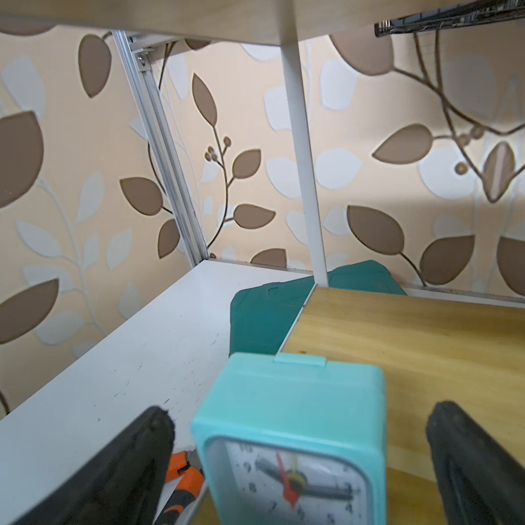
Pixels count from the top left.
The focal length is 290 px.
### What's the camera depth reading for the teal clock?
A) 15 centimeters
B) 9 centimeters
B)

